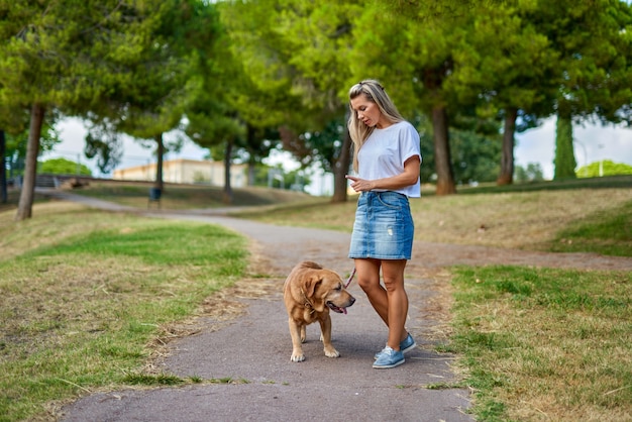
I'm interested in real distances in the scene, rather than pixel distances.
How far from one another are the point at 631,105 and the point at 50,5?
776 inches

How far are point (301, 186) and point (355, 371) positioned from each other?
55.8 metres

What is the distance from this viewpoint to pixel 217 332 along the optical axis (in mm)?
5312

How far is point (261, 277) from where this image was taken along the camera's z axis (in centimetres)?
845

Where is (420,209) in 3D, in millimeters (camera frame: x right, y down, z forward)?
(3247, -47, 18828)

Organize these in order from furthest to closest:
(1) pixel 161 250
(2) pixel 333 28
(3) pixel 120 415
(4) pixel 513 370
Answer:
(2) pixel 333 28, (1) pixel 161 250, (4) pixel 513 370, (3) pixel 120 415

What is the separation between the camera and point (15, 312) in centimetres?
583

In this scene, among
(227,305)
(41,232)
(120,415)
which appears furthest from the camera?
(41,232)

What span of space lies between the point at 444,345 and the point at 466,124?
27.5m

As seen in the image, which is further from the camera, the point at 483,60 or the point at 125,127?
the point at 125,127

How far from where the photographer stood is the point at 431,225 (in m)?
16.9

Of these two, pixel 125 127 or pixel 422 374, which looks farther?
pixel 125 127

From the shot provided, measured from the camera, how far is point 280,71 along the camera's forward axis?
24.3 meters

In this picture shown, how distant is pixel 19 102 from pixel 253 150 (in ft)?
67.6

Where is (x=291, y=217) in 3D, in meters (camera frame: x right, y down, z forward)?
(-0.97, 0.26, 23.81)

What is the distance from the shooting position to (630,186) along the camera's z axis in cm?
1912

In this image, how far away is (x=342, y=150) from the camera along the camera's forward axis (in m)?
26.0

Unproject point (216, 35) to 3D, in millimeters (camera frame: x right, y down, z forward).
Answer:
(-5124, -9026, 31219)

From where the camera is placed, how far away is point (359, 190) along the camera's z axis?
416 centimetres

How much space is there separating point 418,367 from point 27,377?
8.47 feet

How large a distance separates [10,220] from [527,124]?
25480mm

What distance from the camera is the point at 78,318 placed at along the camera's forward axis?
5633 millimetres
